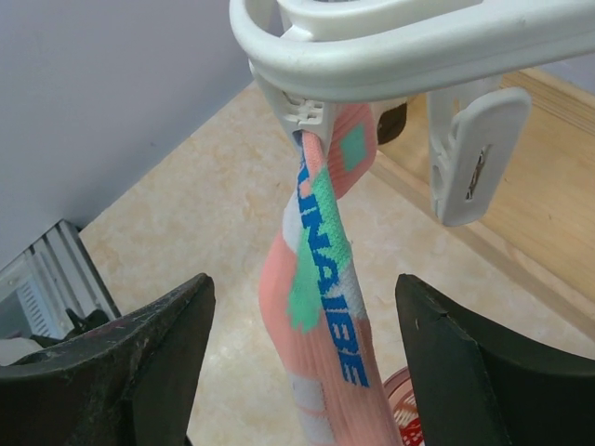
From the camera, how far is the spot at pixel 369,233? Measure in inches.
=> That's 22.0 inches.
Tell me the distance from the camera to the spot at pixel 472,59. Measure in inches.
=> It's roughly 2.7 inches from the lens.
The spot at pixel 223,57 or the spot at pixel 144,387: which one is farther away from the camera?
=> The spot at pixel 223,57 is more distant.
